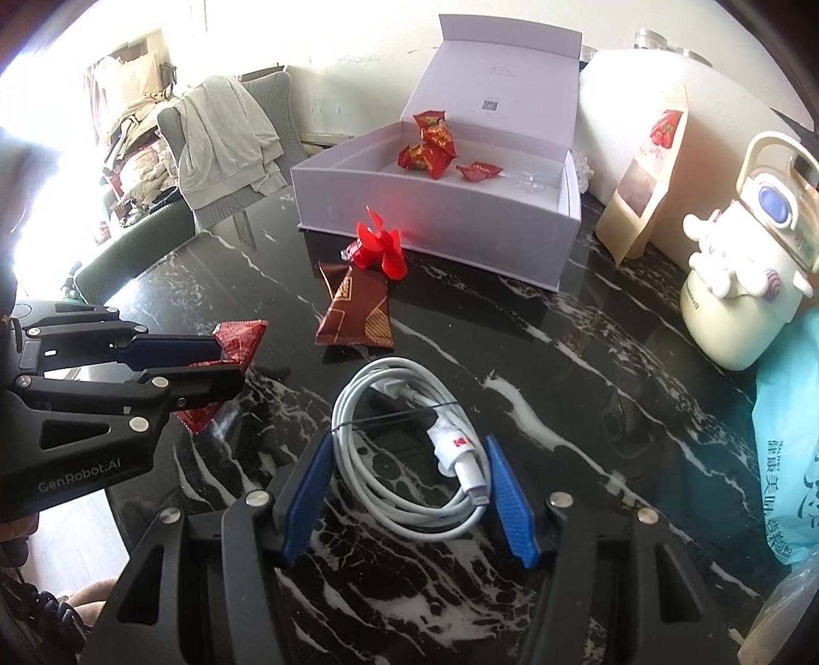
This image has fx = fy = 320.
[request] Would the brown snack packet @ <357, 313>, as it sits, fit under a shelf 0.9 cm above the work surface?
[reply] No.
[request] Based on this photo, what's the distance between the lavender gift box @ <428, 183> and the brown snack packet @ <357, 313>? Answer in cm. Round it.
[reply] 10 cm.
